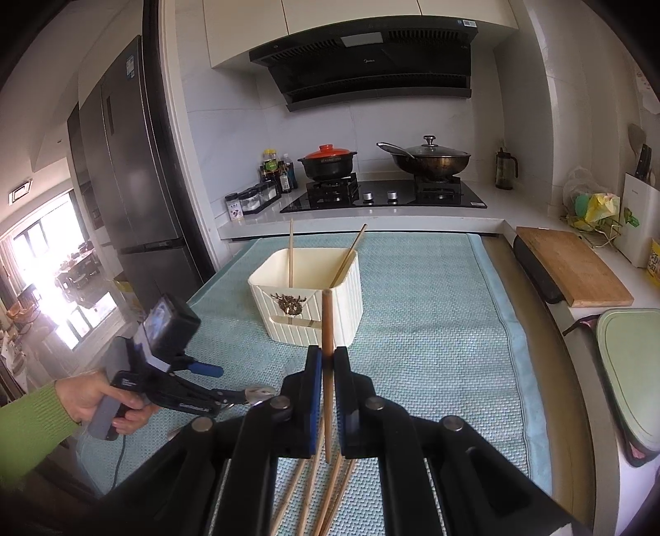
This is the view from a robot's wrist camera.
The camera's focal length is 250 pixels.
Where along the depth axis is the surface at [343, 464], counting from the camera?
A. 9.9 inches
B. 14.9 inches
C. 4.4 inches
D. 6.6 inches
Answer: A.
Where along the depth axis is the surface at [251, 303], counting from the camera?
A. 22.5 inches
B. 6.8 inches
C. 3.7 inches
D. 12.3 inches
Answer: A.
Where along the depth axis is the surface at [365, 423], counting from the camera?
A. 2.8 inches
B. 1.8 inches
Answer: A.
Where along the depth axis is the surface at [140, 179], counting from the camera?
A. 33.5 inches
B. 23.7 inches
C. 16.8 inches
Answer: A.
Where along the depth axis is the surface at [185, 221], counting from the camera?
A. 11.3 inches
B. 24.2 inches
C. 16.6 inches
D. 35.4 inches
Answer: D.
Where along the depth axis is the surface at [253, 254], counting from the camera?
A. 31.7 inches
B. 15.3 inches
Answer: A.
